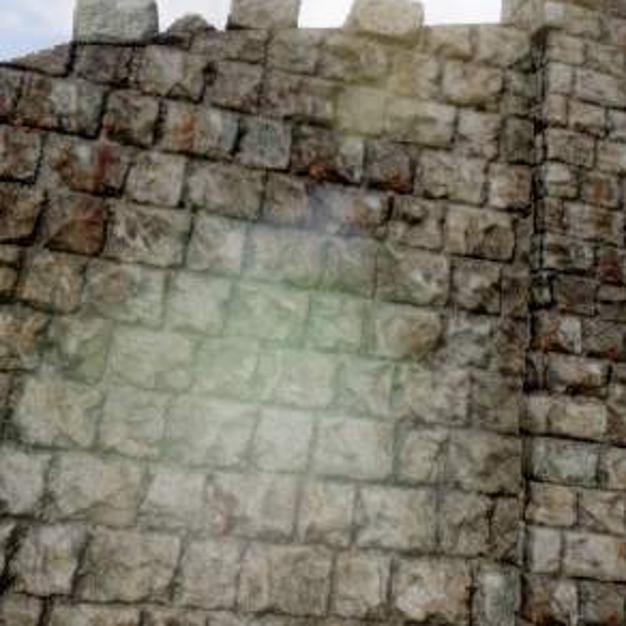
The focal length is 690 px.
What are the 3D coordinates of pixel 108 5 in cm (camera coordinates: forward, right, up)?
(561, -178, 266)

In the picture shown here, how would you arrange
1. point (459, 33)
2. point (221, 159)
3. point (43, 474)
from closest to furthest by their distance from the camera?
point (43, 474)
point (221, 159)
point (459, 33)

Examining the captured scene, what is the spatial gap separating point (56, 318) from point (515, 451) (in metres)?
3.85

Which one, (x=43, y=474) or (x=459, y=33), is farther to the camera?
(x=459, y=33)

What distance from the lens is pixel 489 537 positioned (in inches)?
234

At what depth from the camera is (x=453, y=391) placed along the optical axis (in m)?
5.96

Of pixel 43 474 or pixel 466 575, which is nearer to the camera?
pixel 43 474

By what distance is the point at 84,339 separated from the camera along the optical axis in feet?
18.0

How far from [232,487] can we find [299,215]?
2.17m

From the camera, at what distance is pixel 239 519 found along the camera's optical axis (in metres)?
5.62

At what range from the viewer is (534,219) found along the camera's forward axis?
20.0ft

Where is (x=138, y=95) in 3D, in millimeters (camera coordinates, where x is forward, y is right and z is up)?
(5674, -1488, 1867)

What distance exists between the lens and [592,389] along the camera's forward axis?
587cm

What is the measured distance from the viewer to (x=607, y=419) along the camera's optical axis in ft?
19.3

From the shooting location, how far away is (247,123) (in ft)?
19.1

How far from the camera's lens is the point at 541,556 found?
570 cm

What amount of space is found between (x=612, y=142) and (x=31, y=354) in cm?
527

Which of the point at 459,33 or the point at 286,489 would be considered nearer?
the point at 286,489

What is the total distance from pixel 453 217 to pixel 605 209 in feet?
4.53

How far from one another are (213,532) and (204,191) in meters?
2.60

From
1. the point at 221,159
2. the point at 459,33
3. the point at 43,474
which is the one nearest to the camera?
the point at 43,474

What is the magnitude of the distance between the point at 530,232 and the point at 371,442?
2317mm

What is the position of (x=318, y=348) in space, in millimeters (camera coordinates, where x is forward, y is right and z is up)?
(5796, 60, -242)
